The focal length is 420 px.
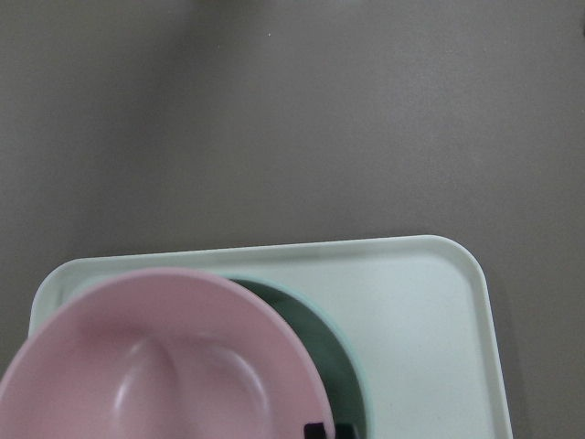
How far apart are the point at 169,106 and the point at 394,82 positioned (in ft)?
0.589

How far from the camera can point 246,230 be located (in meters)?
0.306

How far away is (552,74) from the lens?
12.45 inches

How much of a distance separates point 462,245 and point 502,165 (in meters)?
0.067

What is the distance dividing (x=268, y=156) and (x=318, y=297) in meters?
0.112

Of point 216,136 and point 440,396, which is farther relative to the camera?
point 216,136

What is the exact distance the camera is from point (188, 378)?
21.4cm

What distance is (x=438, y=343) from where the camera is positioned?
0.270 meters

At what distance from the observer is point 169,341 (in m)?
0.211

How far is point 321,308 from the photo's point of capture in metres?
0.283

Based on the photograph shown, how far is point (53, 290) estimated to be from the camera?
0.303 m

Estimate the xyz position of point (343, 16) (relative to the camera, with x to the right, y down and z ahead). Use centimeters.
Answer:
(4.1, -16.7, 34.9)

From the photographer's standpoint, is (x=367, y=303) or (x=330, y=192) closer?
(x=367, y=303)

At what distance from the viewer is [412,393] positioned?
0.264 metres

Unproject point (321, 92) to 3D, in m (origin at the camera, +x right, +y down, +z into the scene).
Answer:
(0.022, -0.098, 0.331)

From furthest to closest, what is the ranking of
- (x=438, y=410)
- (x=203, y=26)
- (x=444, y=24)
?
1. (x=203, y=26)
2. (x=444, y=24)
3. (x=438, y=410)

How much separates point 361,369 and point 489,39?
267 millimetres

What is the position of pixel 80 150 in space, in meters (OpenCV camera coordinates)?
(-0.171, -0.054, 0.339)

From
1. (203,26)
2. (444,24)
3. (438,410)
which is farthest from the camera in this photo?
(203,26)

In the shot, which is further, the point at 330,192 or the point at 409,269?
the point at 330,192

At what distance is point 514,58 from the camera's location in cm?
32.3

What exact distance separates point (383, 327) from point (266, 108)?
0.609ft

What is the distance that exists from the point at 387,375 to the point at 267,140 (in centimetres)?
18.7
